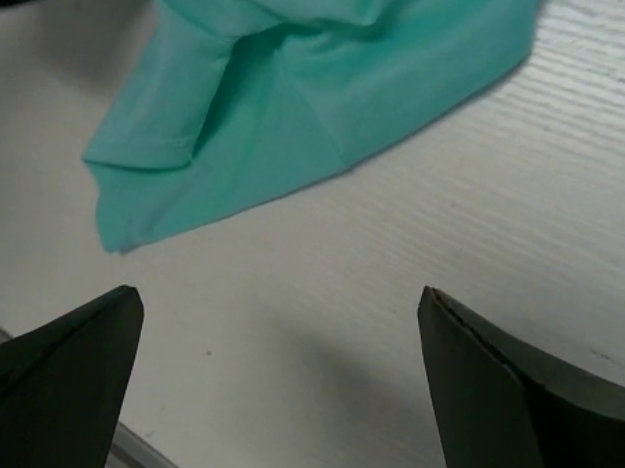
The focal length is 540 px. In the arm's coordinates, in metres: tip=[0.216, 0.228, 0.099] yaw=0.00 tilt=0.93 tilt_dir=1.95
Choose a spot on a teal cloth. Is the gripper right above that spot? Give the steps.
Teal cloth: at (324, 25)
Spot straight below the gripper: (380, 271)
Error right in the image ≈ -0.018 m
Error up in the image ≈ 0.098 m
Image right, in the arm's axes = (cos(yaw), sin(yaw)) = (cos(0.00), sin(0.00)) = (1.000, 0.000)
Image up, in the arm's axes = (-sin(yaw), cos(yaw)) = (0.000, 1.000)
Move = error right · image right + error up · image up = -0.018 · (1.000, 0.000) + 0.098 · (0.000, 1.000) = (-0.018, 0.098) m
New position = tip + move = (0.216, 0.228) + (-0.018, 0.098) = (0.198, 0.326) m
Length of the move = √((-0.018)² + 0.098²) = 0.100 m
Lined up (within 0.02 m)? 0.100 ≥ 0.02, so no
